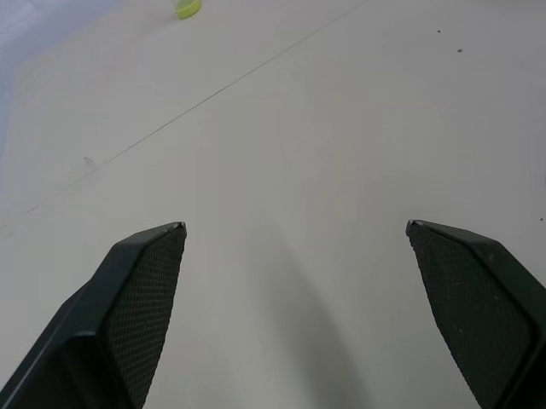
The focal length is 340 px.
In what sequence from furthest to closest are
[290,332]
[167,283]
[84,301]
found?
[290,332] → [167,283] → [84,301]

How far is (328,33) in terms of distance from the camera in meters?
0.319

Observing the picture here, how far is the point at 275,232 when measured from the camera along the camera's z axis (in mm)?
207

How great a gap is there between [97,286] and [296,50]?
31.3 cm

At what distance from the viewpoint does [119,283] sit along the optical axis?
0.203ft

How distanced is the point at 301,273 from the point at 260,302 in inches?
1.07

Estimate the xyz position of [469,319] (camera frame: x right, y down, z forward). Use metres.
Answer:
(0.044, 0.025, 0.071)

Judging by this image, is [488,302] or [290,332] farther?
[290,332]

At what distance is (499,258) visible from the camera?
67 millimetres

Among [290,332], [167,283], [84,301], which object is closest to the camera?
[84,301]

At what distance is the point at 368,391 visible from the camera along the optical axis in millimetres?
137

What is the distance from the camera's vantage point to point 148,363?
0.071 m

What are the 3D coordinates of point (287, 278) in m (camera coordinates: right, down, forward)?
(0.012, 0.041, 0.186)

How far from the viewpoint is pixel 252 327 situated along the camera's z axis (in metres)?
0.175

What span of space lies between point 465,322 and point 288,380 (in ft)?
0.352

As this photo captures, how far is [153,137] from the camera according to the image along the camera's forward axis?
0.322 metres

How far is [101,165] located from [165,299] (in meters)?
0.285

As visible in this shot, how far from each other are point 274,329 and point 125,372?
12.0cm

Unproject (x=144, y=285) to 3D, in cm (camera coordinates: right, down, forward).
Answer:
(-2.5, 1.7, 7.0)

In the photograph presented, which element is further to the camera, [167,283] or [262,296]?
[262,296]

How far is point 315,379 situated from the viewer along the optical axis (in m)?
0.153

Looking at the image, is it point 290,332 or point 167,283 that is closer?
point 167,283

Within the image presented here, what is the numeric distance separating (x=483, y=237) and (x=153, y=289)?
7.5cm
